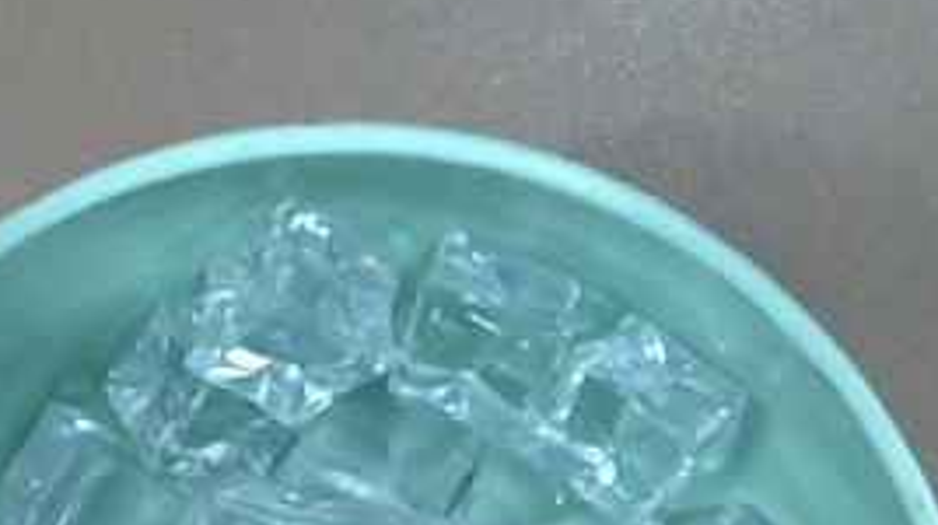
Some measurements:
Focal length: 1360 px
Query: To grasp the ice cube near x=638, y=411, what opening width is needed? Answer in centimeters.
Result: approximately 2.2 cm
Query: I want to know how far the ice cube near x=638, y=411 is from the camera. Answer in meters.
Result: approximately 0.170 m
